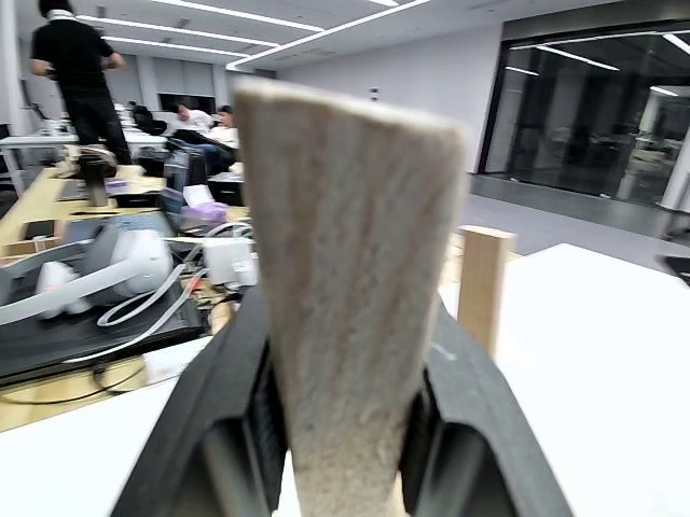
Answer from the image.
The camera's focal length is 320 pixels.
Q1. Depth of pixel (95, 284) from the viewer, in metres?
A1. I'd say 0.474 m.

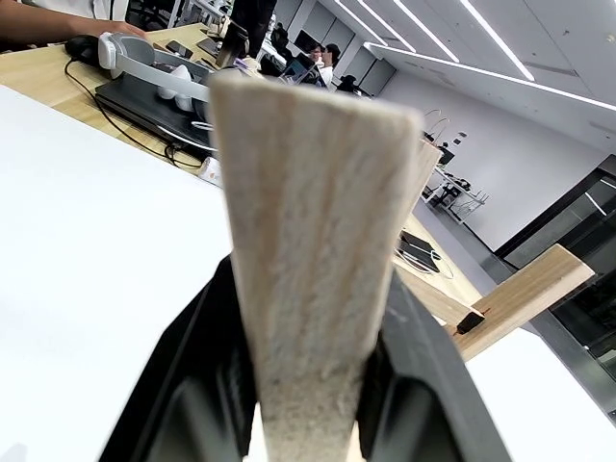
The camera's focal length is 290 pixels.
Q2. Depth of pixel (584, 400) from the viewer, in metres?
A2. I'd say 0.724 m.

